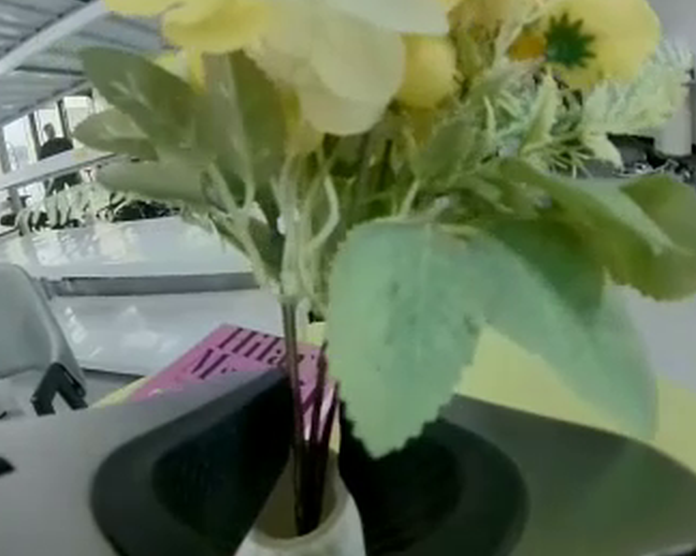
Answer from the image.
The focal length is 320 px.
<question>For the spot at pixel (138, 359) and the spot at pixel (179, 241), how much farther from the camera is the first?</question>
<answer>18.5 centimetres.</answer>
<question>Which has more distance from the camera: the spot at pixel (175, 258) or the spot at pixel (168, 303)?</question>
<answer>Probably the spot at pixel (168, 303).</answer>
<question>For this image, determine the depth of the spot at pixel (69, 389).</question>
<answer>49.7 centimetres.</answer>
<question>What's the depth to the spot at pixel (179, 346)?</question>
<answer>Approximately 137.5 centimetres.</answer>
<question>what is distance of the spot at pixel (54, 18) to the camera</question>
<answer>I'd estimate 94.7 centimetres.</answer>
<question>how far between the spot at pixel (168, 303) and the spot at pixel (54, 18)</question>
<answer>Straight line: 175.5 centimetres.</answer>
